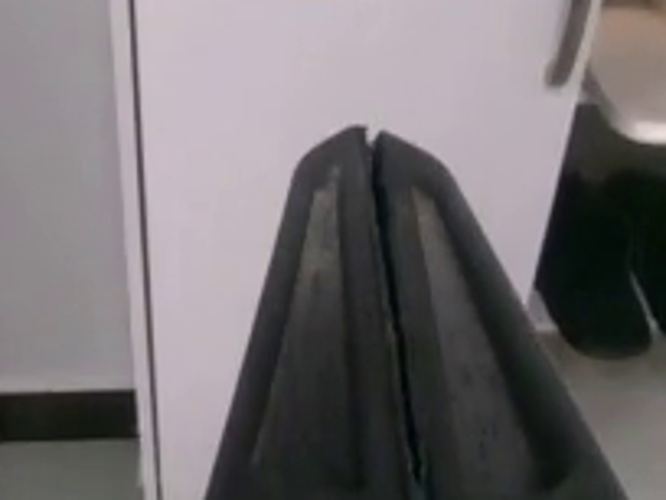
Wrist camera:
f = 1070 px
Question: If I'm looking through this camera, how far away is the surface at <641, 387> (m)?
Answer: 1.042 m

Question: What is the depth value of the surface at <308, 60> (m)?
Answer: 0.589 m

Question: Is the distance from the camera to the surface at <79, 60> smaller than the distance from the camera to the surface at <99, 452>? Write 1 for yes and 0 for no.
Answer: 1

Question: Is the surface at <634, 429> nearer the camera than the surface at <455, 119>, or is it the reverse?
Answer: the surface at <455, 119>

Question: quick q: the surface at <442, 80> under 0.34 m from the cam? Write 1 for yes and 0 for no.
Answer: 0

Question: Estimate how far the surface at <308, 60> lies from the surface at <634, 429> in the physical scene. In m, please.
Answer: 0.585 m

